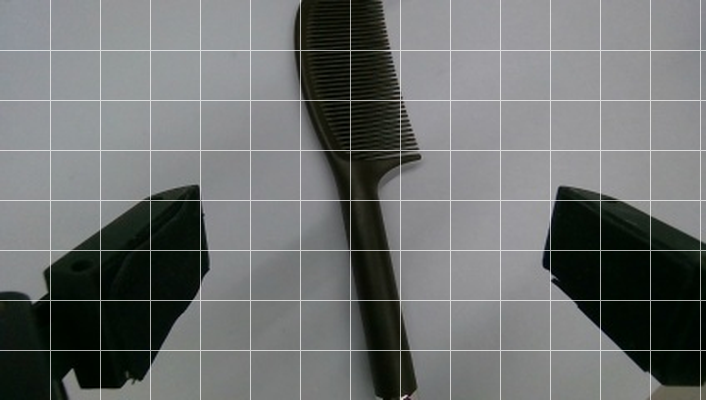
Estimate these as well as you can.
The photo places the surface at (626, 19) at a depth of 22 centimetres.
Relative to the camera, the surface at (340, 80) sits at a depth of 19 centimetres.
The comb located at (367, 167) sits 18 centimetres from the camera.
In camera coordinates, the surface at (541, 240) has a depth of 19 centimetres.
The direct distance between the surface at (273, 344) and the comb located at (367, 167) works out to 9 centimetres.
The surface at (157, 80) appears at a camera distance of 18 centimetres.
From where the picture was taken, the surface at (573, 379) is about 18 centimetres away.
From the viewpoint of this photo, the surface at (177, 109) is 18 centimetres away.
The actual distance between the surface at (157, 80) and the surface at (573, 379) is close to 26 centimetres.
